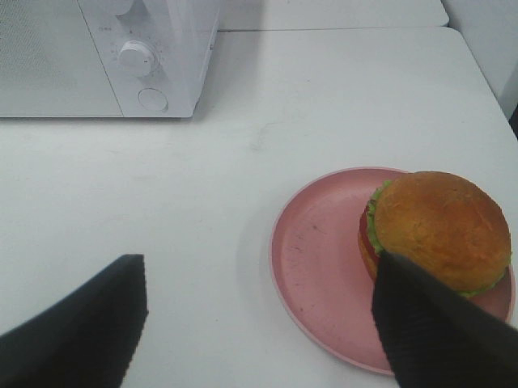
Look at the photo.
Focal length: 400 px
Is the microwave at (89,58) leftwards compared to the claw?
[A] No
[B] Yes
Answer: [B] Yes
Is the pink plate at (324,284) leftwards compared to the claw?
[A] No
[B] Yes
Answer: [A] No
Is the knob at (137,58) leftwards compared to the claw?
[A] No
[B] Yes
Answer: [B] Yes
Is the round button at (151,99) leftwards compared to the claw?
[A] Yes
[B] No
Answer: [A] Yes
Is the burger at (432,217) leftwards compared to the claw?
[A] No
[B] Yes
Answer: [A] No
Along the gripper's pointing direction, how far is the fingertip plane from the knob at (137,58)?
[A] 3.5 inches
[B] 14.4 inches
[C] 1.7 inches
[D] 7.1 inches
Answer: [B] 14.4 inches
